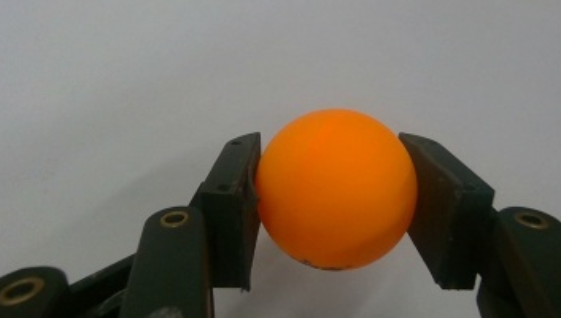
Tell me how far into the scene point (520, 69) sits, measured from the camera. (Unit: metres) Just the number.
0.192
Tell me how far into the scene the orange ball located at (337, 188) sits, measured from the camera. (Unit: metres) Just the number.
0.081
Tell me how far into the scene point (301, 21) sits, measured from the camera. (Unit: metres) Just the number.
0.191
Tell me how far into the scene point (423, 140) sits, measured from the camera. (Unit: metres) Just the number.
0.101
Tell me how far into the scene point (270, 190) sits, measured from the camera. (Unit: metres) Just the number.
0.088
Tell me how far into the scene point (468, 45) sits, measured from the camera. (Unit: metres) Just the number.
0.197
